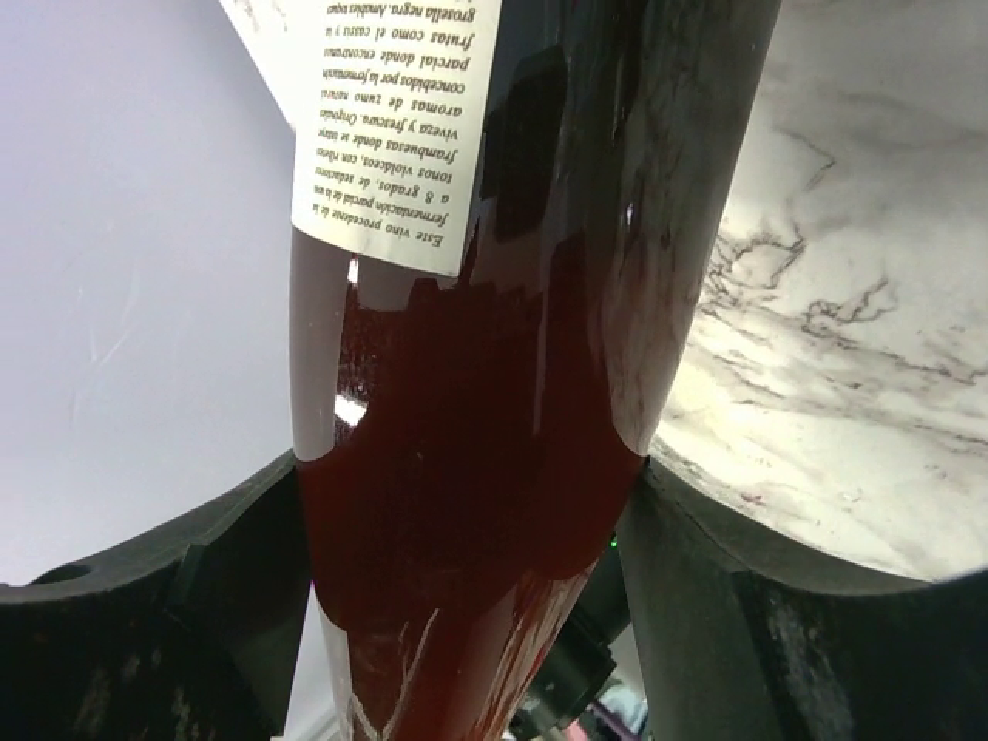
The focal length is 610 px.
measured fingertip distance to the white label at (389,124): 9.0 cm
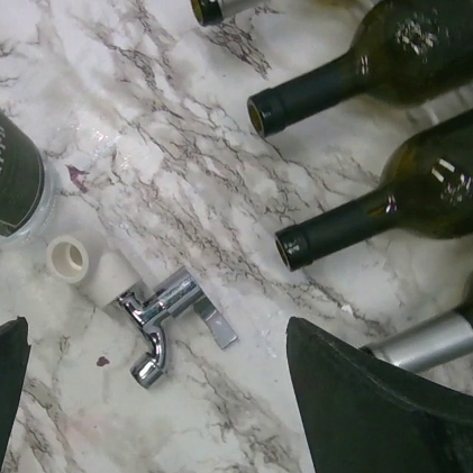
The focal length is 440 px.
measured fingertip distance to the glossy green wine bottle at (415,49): 25.2 cm
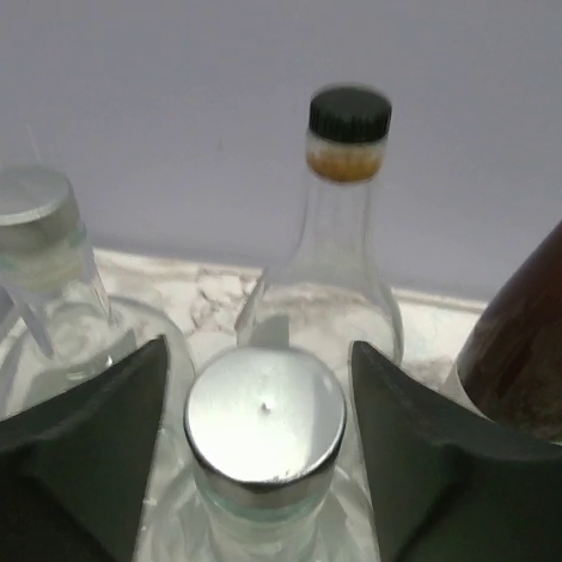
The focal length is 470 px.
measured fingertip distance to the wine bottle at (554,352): 14.1 cm
